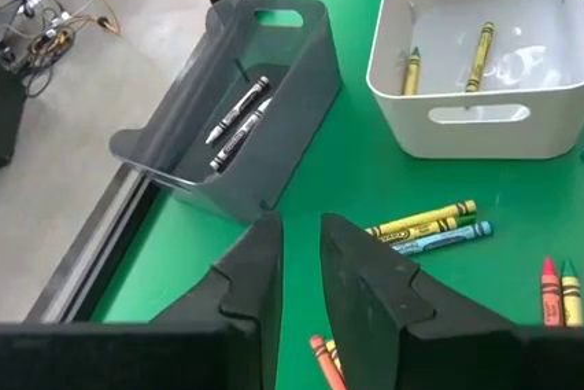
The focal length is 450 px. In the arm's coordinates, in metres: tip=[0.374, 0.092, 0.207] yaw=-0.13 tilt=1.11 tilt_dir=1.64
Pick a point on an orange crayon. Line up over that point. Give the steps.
Orange crayon: pixel (551, 301)
Going straight down, the gripper lands: below the image
Error right in the image ≈ 0.087 m
Error up in the image ≈ 0.045 m
Image right, in the arm's axes = (cos(yaw), sin(yaw)) = (cos(-0.13), sin(-0.13)) = (0.992, -0.130)
Image up, in the arm's axes = (-sin(yaw), cos(yaw)) = (0.130, 0.992)
Move = error right * image right + error up * image up = 0.087 * (0.992, -0.130) + 0.045 * (0.130, 0.992) = (0.092, 0.033) m
Goal = tip + move = (0.374, 0.092) + (0.092, 0.033) = (0.466, 0.125) m
Length of the move = sqrt(0.092^2 + 0.033^2) = 0.098 m
Lined up before moving (within 0.02 m)? 0.098 >= 0.02, so no
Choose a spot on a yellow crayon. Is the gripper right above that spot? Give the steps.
Yellow crayon: pixel (464, 209)
Going straight down, the gripper lands: below the image
Error right in the image ≈ 0.059 m
Error up in the image ≈ 0.113 m
Image right, in the arm's axes = (cos(yaw), sin(yaw)) = (cos(-0.13), sin(-0.13)) = (0.992, -0.130)
Image up, in the arm's axes = (-sin(yaw), cos(yaw)) = (0.130, 0.992)
Move = error right * image right + error up * image up = 0.059 * (0.992, -0.130) + 0.113 * (0.130, 0.992) = (0.073, 0.104) m
Goal = tip + move = (0.374, 0.092) + (0.073, 0.104) = (0.447, 0.196) m
Length of the move = sqrt(0.073^2 + 0.104^2) = 0.127 m
Lined up (within 0.02 m)? 0.127 >= 0.02, so no
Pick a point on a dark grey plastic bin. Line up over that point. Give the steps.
Dark grey plastic bin: pixel (252, 47)
Going straight down, the gripper lands: below the image
Error right in the image ≈ -0.089 m
Error up in the image ≈ 0.338 m
Image right, in the arm's axes = (cos(yaw), sin(yaw)) = (cos(-0.13), sin(-0.13)) = (0.992, -0.130)
Image up, in the arm's axes = (-sin(yaw), cos(yaw)) = (0.130, 0.992)
Move = error right * image right + error up * image up = -0.089 * (0.992, -0.130) + 0.338 * (0.130, 0.992) = (-0.044, 0.347) m
Goal = tip + move = (0.374, 0.092) + (-0.044, 0.347) = (0.330, 0.439) m
Length of the move = sqrt((-0.044)^2 + 0.347^2) = 0.350 m
Lined up before moving (within 0.02 m)? 0.350 >= 0.02, so no
